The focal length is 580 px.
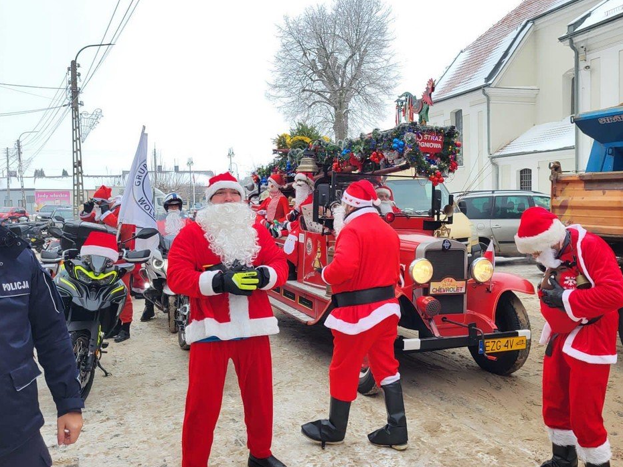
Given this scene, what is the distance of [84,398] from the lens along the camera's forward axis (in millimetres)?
5299

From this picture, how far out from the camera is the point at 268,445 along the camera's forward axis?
3681 millimetres

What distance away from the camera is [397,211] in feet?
21.8

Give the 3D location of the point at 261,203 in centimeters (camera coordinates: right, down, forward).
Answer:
(-78, -49, 926)

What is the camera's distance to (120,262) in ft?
19.5

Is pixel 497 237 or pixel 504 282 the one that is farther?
pixel 497 237

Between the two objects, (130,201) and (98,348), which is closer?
(98,348)

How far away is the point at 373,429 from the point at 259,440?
45.7 inches

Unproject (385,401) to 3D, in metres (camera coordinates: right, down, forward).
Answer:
(0.54, 1.21, 4.16)

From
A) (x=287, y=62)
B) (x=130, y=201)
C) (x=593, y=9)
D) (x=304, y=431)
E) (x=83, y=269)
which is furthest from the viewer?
(x=287, y=62)

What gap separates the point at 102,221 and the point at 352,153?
4.23m

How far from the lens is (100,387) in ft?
18.9

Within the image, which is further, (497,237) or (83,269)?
(497,237)

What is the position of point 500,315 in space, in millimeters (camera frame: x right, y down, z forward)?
(1893, 822, 5715)

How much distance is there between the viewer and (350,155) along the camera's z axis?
6235mm

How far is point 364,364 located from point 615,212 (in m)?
2.94

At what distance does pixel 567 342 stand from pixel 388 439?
1.51 metres

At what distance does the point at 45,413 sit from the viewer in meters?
5.07

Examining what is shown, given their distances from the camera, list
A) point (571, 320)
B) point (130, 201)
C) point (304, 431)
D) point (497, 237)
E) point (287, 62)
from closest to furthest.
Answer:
point (571, 320), point (304, 431), point (130, 201), point (497, 237), point (287, 62)

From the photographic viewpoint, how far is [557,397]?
336 cm

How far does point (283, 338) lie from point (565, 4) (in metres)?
21.2

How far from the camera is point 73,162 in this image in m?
24.9

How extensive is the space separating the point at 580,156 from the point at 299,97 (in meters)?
21.4
